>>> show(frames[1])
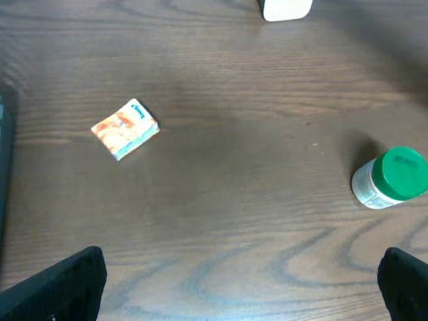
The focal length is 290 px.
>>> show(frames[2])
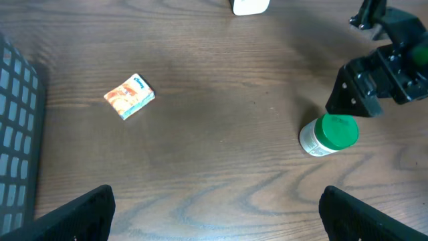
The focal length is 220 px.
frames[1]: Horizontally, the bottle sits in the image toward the right.
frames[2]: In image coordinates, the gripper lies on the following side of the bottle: left.
